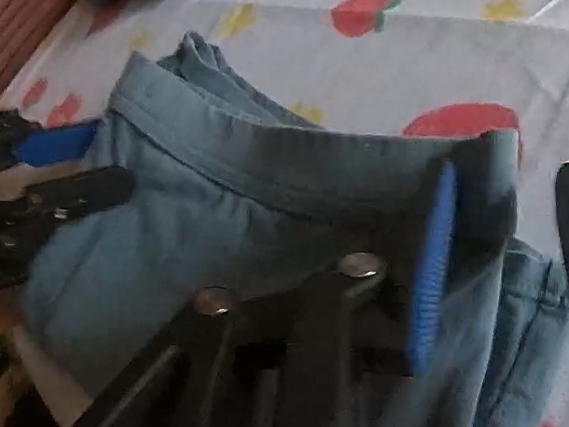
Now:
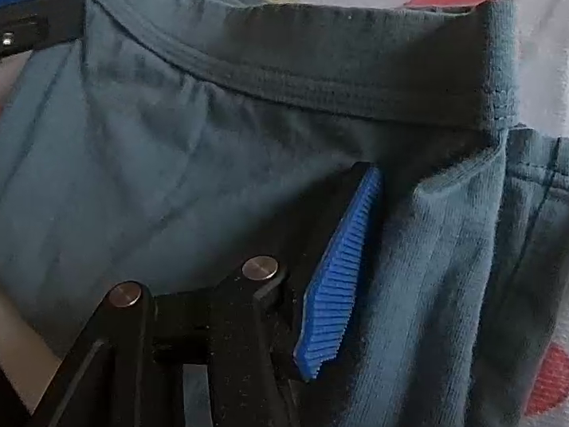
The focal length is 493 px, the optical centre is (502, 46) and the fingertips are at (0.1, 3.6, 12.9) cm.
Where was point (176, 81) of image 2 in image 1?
[217, 196]
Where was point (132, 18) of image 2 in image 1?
[166, 136]
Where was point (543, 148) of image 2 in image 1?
[535, 271]
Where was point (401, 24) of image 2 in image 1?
[413, 150]
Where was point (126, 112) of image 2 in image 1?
[172, 222]
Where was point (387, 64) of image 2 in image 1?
[402, 184]
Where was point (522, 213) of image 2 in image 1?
[516, 327]
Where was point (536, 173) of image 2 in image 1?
[529, 292]
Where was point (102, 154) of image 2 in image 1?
[153, 258]
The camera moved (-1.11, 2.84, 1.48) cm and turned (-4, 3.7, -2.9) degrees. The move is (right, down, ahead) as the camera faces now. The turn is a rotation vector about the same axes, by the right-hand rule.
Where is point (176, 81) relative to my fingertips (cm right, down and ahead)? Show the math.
In image 1: (217, 196)
Lens distortion: too large to triangulate
Estimated depth ≈ 13.7 cm
Right of the camera ≈ -10.8 cm
Down from the camera ≈ 1.2 cm
Offset = (right, down, depth) − fingertips = (-10.8, 1.2, 13.7) − (0.1, 3.6, 12.9) = (-10.9, -2.4, 0.8) cm
If I closed now, would that point be between the fingertips? no
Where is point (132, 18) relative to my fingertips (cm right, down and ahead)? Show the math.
In image 1: (166, 136)
Lens distortion: too large to triangulate
Estimated depth ≈ 14.2 cm
Right of the camera ≈ -13.5 cm
Down from the camera ≈ -1.0 cm
Offset = (right, down, depth) − fingertips = (-13.5, -1.0, 14.2) − (0.1, 3.6, 12.9) = (-13.6, -4.6, 1.3) cm
If I closed now, would that point be between the fingertips? no
